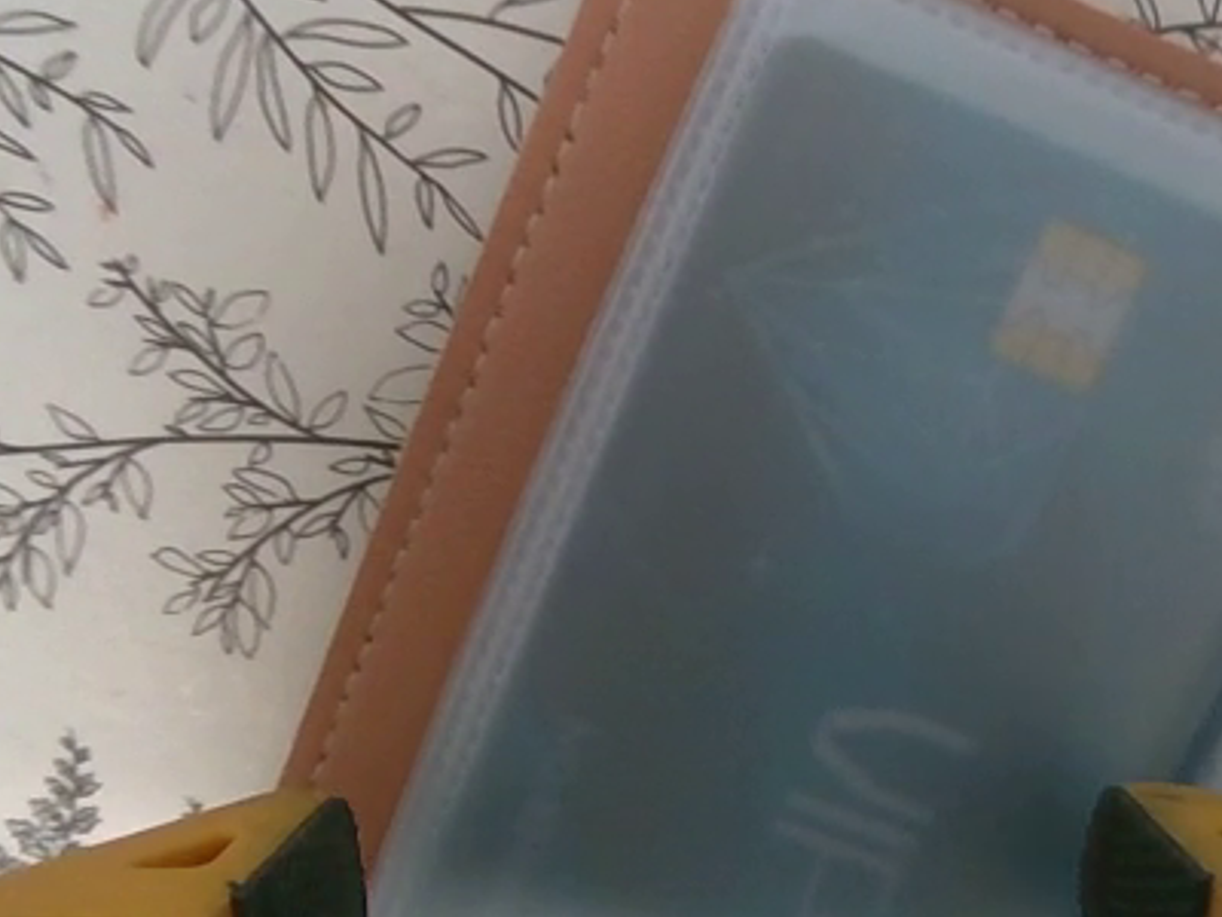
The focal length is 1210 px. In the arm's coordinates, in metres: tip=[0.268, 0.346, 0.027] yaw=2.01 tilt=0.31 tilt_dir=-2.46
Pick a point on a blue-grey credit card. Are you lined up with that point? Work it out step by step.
Blue-grey credit card: pixel (960, 570)
Going straight down, the gripper lands at: (729, 824)
Offset right in the image ≈ 0.018 m
Offset up in the image ≈ 0.021 m
Image right, in the arm's axes = (cos(yaw), sin(yaw)) = (cos(2.01), sin(2.01)) = (-0.425, 0.905)
Image up, in the arm's axes = (-sin(yaw), cos(yaw)) = (-0.905, -0.425)
Move = offset right × image right + offset up × image up = 0.018 × (-0.425, 0.905) + 0.021 × (-0.905, -0.425) = (-0.027, 0.007) m
Target = tip + move = (0.268, 0.346) + (-0.027, 0.007) = (0.241, 0.353) m
Length of the move = √((-0.027)² + 0.007²) = 0.028 m
Lined up (within 0.02 m)? 0.028 ≥ 0.02, so no
